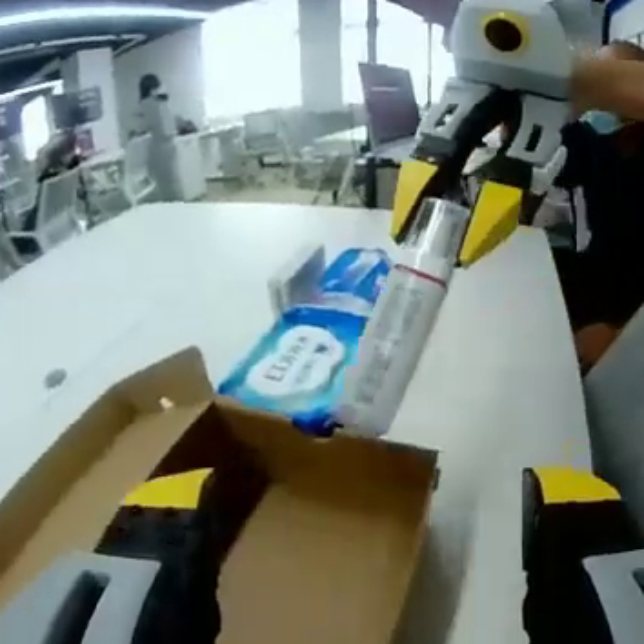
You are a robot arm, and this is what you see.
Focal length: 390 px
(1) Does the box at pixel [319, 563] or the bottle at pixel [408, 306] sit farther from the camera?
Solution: the box
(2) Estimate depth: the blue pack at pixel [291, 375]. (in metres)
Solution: around 0.332 m
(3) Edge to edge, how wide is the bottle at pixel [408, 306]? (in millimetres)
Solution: around 29 mm
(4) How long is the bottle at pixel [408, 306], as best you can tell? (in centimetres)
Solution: around 12.0 cm
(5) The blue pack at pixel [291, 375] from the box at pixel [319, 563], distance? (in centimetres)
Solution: around 16.5 cm
